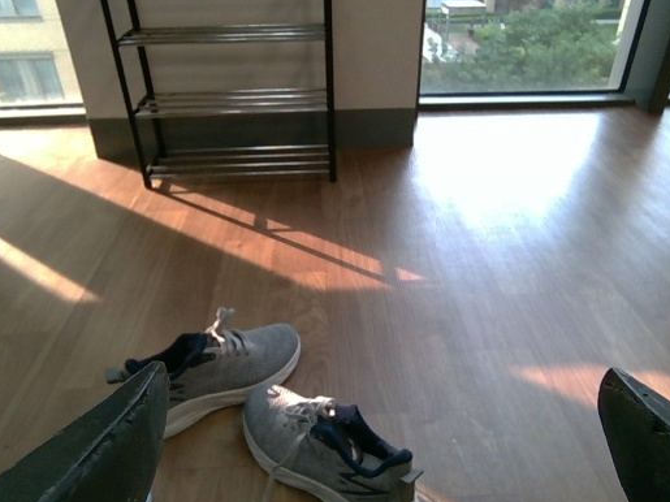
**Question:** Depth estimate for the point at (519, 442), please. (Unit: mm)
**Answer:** 635

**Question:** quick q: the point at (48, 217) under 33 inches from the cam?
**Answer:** no

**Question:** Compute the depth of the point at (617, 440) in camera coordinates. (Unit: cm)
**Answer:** 9.1

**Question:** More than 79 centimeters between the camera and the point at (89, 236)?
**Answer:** yes

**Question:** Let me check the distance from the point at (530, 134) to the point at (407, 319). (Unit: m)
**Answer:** 0.967

